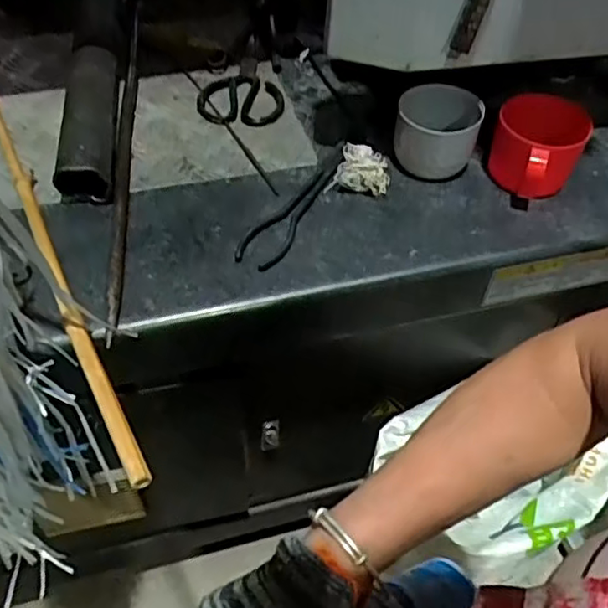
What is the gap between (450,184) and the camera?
0.81 metres

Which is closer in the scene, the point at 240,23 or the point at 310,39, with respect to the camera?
the point at 240,23

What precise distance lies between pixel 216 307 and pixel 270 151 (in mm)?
295

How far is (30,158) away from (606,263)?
755 millimetres

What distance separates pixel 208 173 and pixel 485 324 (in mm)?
510

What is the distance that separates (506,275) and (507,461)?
0.44 m

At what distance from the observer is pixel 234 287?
68.8cm

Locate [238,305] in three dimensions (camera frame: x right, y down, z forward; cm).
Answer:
(-6.9, 0.1, 66.3)

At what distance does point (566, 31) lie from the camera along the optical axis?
70.7 centimetres

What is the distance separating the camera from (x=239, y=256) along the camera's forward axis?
28.18 inches

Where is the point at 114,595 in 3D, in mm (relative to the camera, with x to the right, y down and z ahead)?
(-390, 598, 1298)

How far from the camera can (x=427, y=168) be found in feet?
2.77

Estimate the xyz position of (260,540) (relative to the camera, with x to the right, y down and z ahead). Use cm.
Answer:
(-9.1, 49.8, 133.0)

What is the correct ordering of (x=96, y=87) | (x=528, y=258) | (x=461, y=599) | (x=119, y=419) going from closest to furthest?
(x=461, y=599), (x=119, y=419), (x=528, y=258), (x=96, y=87)

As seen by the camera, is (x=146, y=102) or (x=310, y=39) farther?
(x=310, y=39)

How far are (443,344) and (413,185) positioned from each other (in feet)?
1.00

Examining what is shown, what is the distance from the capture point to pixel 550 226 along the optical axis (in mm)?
767

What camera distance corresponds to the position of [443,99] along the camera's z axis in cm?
86.2

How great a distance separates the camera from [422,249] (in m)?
0.74

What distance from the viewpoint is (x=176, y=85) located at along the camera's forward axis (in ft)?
3.16

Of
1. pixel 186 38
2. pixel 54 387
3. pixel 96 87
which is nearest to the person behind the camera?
pixel 54 387

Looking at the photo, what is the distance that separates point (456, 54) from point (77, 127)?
451 mm
